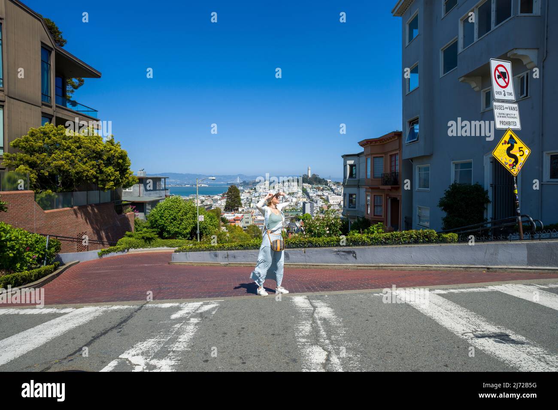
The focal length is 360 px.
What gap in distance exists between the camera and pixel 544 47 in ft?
38.5

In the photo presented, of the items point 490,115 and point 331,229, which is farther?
point 331,229

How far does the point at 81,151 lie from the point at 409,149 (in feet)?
68.5

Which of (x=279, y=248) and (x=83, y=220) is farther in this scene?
(x=83, y=220)

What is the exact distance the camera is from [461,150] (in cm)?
1683

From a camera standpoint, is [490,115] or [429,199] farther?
[429,199]

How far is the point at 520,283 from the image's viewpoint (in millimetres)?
7375

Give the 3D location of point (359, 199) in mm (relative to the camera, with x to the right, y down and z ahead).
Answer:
(8486, -569, 38031)

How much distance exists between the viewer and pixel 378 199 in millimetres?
30500

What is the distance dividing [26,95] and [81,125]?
7.13 m

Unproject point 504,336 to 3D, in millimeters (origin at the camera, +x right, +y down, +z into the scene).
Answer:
(2920, 1703, 4645)

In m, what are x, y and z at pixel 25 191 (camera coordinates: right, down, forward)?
(-13.05, -0.72, 18.44)

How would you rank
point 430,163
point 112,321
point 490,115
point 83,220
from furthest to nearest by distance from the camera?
point 83,220
point 430,163
point 490,115
point 112,321

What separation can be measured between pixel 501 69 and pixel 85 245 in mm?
26097

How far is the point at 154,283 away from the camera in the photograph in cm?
1030

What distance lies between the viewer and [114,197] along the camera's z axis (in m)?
32.2

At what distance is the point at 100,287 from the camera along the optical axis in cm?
995

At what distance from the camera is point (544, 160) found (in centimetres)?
1177

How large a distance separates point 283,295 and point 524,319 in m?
3.97

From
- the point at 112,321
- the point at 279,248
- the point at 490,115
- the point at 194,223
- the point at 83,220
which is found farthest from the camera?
the point at 194,223

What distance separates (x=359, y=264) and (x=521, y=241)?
4.26 meters

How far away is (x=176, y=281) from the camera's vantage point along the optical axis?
34.4ft

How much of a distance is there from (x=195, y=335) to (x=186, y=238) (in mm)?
38228
